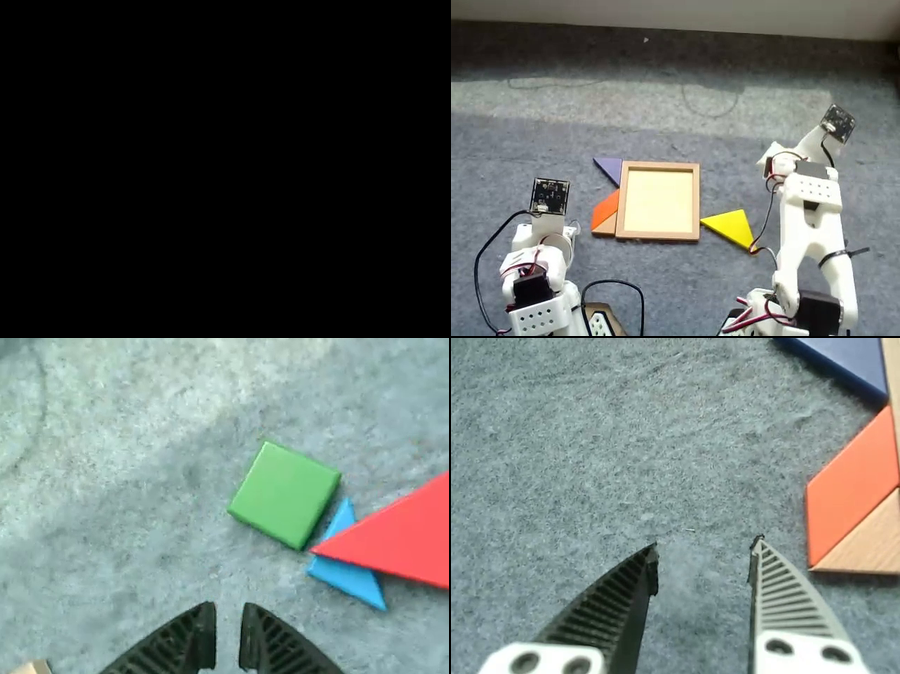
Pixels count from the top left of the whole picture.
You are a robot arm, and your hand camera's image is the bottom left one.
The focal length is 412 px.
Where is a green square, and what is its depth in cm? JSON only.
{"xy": [285, 493], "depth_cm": 17.0}
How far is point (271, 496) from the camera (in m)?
0.17
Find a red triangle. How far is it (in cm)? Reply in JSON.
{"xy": [435, 542], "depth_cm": 15.1}
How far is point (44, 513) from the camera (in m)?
0.21
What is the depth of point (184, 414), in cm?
19.3
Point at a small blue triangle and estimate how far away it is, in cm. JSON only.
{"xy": [348, 566], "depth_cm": 16.1}
